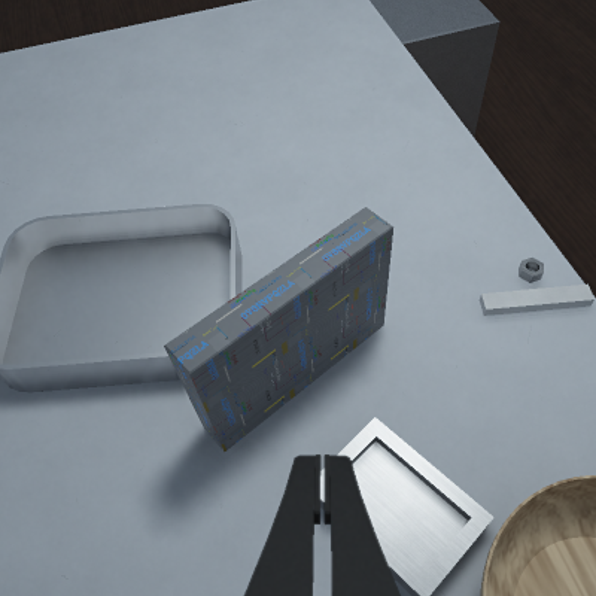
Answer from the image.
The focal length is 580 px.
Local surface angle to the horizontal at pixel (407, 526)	0°
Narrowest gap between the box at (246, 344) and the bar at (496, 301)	7.3 centimeters
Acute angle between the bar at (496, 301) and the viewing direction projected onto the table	89°
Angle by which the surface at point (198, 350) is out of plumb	90°
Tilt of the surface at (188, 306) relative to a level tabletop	0°
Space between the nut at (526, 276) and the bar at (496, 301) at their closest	1.1 centimeters
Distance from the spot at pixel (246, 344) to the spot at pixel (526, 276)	23.7 centimeters
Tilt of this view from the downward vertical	37°
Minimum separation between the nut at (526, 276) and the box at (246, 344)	11.3 centimeters
